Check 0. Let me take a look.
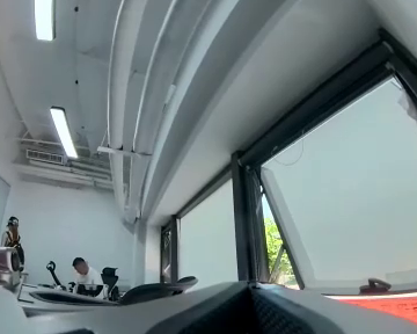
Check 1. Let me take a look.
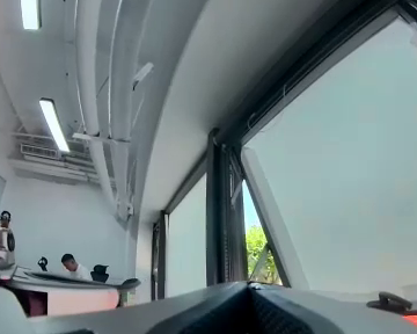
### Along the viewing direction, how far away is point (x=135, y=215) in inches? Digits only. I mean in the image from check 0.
130.3

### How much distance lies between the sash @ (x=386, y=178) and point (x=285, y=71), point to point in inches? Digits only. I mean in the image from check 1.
16.4

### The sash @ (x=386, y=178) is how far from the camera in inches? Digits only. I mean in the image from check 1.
12.1

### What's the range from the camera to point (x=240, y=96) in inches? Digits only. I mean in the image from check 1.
27.7

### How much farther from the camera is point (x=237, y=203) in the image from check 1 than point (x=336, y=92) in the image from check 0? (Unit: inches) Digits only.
8.7

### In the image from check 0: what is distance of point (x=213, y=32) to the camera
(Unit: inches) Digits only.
27.7

